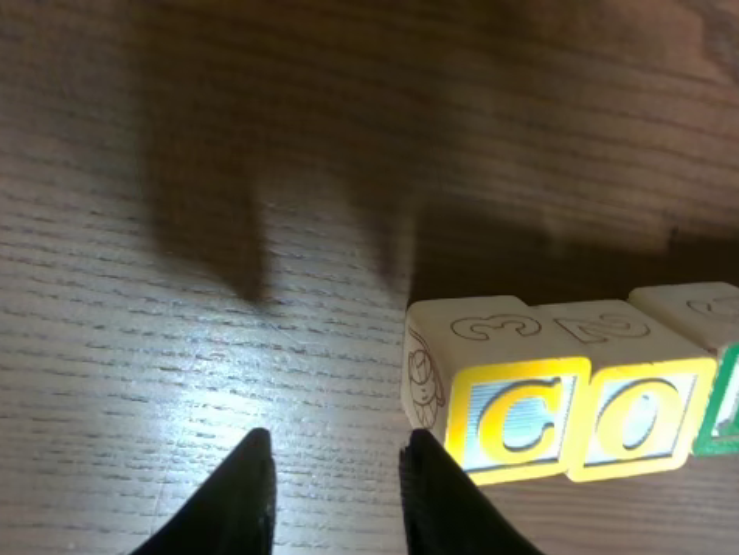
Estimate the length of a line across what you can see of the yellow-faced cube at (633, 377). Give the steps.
Actual size ≈ 4.0 cm
Edges: (621, 301), (650, 471)
Apparent size = √((650 − 621)² + (471 − 301)²) = 172 px
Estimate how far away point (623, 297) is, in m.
0.13
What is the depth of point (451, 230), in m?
0.12
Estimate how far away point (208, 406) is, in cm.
12.4
